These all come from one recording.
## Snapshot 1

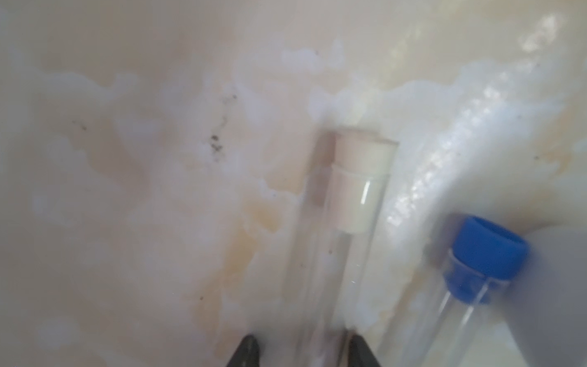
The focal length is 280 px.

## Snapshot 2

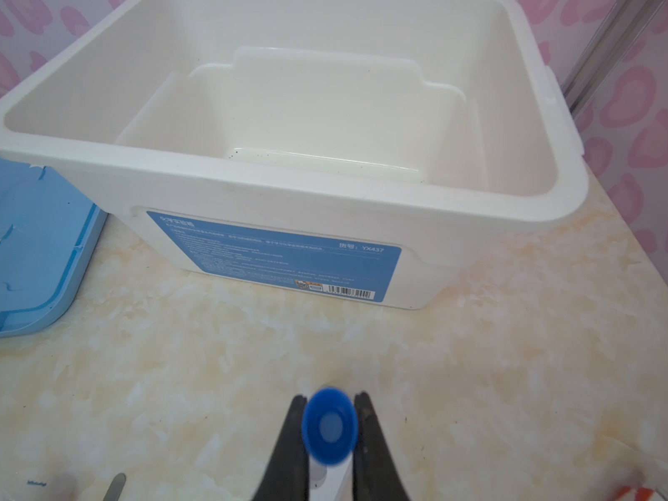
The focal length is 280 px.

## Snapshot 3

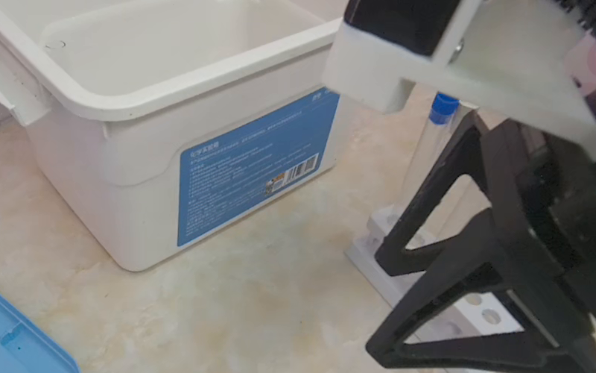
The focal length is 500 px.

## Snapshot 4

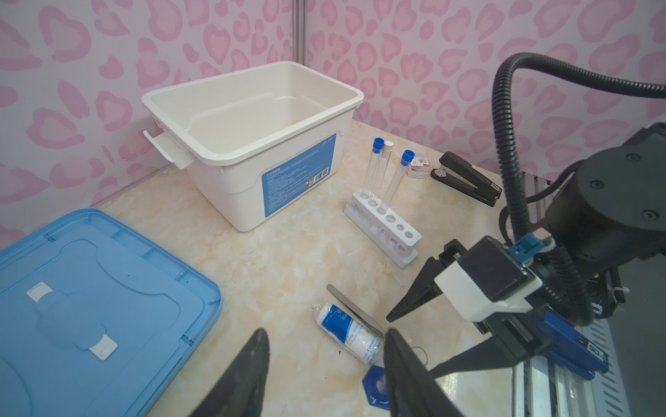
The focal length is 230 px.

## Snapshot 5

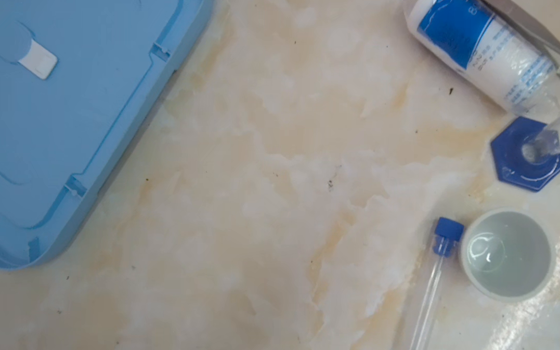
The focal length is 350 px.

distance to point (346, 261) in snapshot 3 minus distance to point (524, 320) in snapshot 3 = 0.284 m
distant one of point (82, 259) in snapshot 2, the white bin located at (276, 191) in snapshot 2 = Point (82, 259) in snapshot 2
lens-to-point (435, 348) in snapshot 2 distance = 0.263 m
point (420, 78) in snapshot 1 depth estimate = 0.070 m
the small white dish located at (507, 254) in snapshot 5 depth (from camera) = 0.182 m
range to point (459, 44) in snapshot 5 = 0.193 m
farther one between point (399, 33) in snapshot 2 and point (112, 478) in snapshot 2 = Point (399, 33) in snapshot 2
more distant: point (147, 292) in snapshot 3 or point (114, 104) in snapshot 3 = Point (147, 292) in snapshot 3
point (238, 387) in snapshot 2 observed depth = 0.245 m
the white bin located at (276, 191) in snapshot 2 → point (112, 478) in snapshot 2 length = 0.252 m
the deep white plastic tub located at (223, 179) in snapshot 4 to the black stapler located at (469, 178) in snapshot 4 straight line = 0.521 m
